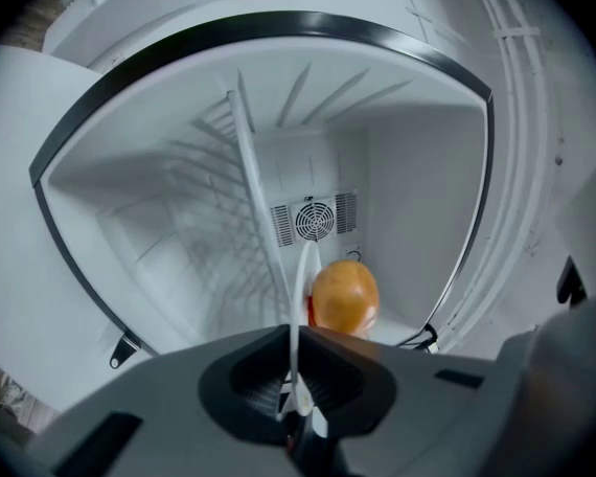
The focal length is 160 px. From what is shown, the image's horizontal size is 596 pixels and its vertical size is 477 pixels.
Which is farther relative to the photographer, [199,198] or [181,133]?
[199,198]

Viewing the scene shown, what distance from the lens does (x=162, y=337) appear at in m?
0.140

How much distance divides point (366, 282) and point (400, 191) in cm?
18.8

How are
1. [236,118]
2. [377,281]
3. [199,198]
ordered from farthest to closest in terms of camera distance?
[377,281], [199,198], [236,118]

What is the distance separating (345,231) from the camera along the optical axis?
0.347 m

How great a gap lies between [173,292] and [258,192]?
0.209 meters

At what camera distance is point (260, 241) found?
0.316m

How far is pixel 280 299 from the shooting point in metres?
0.360

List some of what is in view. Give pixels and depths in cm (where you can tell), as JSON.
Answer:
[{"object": "fan vent", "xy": [316, 221], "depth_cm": 31.5}, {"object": "plate", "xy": [300, 294]}, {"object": "bun", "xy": [344, 296], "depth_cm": 13.7}]

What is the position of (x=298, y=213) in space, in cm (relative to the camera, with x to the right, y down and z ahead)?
(0.1, -4.8, 30.4)

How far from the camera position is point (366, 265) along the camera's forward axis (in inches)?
15.28

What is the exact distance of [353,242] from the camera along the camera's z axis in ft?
1.192

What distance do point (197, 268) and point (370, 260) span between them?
1.286 feet

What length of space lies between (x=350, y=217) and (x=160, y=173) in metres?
0.372

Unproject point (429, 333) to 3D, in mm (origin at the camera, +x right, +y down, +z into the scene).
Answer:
(267, 187, 232)

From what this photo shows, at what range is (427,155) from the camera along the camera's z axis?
6.59 inches

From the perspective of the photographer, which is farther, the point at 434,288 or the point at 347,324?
the point at 434,288

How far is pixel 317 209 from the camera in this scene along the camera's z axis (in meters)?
0.307
